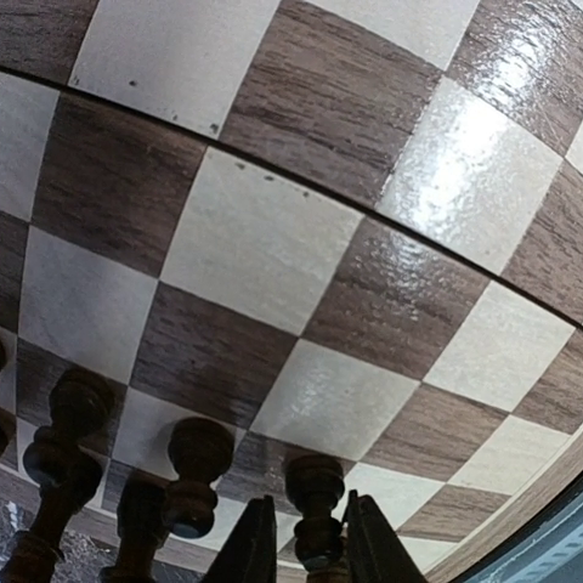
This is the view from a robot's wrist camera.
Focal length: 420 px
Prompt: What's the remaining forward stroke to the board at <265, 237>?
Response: Approx. 11 millimeters.

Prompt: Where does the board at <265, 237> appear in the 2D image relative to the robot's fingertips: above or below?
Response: Above.

